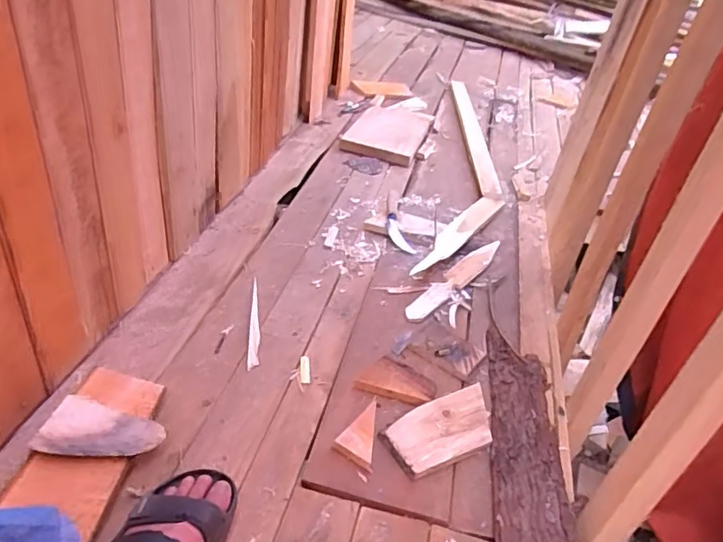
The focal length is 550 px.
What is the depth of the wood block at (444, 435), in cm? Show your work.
Edges: (394, 452), (488, 411)
True size parallel to the image plane ≈ 14.7 cm
Size in pixels = sqrt((488 - 394)^2 + (452 - 411)^2) = 103 px
Distance from the camera = focal length * true size / size in pixels = 550 * 14.7 / 103 = 78.5 cm
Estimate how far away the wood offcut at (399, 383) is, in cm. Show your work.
Edges: (362, 369), (435, 392)
True size parallel to the image plane ≈ 11.8 cm
Size in pixels = sqrt((435 - 362)^2 + (392 - 369)^2) = 77 px
Distance from the camera = focal length * true size / size in pixels = 550 * 11.8 / 77 = 84.3 cm
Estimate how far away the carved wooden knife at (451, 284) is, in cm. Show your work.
Edges: (408, 320), (500, 242)
True size parallel to the image plane ≈ 24.0 cm
Size in pixels = sqrt((500 - 408)^2 + (320 - 242)^2) = 121 px
Distance from the camera = focal length * true size / size in pixels = 550 * 24.0 / 121 = 109.1 cm
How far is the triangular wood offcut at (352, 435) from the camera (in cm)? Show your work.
Edges: (374, 397), (368, 473)
True size parallel to the image plane ≈ 10.6 cm
Size in pixels = sqrt((374 - 368)^2 + (473 - 397)^2) = 76 px
Distance from the camera = focal length * true size / size in pixels = 550 * 10.6 / 76 = 76.7 cm
